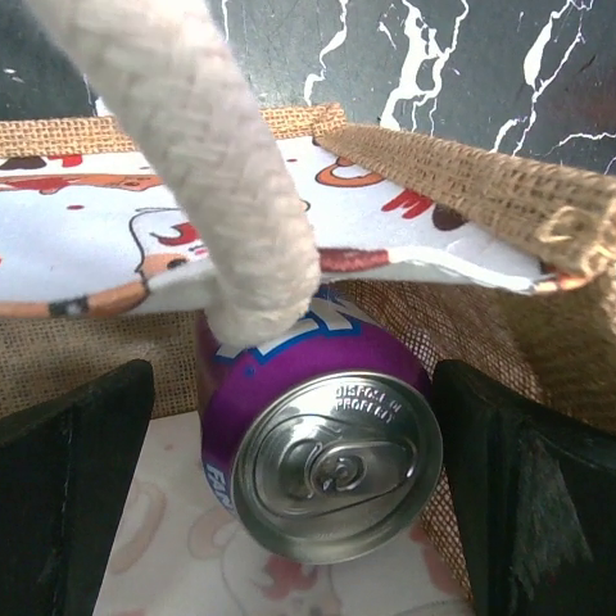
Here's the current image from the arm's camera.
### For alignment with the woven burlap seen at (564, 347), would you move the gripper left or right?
Right

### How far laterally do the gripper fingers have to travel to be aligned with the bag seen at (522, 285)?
34 millimeters right

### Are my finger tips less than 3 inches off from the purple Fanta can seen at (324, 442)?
Yes

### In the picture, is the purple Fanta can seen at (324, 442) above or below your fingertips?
Below

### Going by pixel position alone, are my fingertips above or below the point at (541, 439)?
Above

